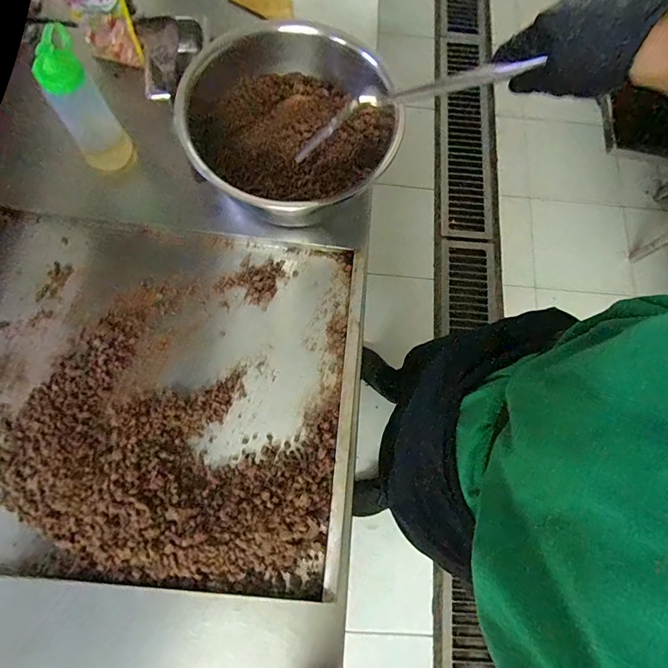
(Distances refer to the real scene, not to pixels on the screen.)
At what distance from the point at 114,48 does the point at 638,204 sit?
6.429ft

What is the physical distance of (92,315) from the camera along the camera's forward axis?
66.9 centimetres

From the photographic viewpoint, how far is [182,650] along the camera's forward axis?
558mm

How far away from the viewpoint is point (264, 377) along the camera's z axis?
0.658 metres

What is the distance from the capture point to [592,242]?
173.5 cm

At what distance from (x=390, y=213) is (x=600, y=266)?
2.868ft

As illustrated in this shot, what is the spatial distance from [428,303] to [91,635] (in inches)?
54.39

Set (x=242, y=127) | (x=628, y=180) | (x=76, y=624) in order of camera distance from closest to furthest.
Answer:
(x=76, y=624) → (x=242, y=127) → (x=628, y=180)

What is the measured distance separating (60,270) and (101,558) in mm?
438

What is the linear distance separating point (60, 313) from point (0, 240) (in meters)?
0.162

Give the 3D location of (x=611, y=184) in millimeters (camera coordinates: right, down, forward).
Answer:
(1166, -630, 1776)

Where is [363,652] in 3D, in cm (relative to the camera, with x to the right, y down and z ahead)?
(9.1, 98.0, 129.9)

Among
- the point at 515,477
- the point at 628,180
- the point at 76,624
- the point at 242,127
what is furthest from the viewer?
the point at 628,180

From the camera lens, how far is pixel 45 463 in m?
0.592

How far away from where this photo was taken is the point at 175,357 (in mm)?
656

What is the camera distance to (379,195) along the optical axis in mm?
1722

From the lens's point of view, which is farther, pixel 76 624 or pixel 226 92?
pixel 226 92

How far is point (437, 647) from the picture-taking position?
1.336 metres

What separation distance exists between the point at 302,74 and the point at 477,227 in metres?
1.202

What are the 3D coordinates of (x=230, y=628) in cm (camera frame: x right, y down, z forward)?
(-13.8, 39.0, 56.1)

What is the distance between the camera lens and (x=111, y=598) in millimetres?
547

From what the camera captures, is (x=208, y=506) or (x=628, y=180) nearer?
(x=208, y=506)

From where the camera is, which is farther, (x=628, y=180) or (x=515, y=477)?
(x=628, y=180)
